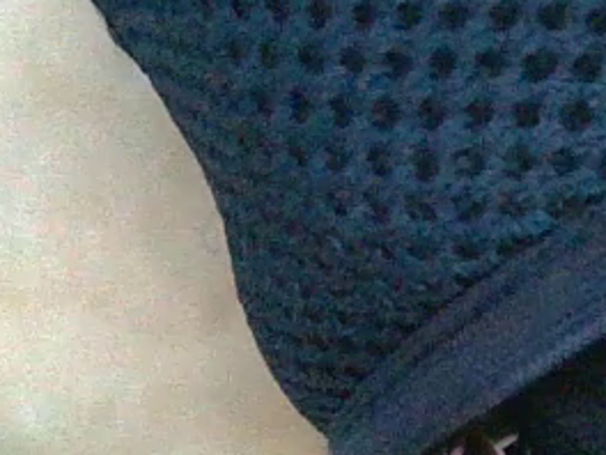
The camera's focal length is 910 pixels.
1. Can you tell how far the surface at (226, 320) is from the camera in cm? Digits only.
16.6
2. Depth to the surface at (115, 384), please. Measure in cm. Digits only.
16.2
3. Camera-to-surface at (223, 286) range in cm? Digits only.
16.7
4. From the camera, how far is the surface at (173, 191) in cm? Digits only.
17.3
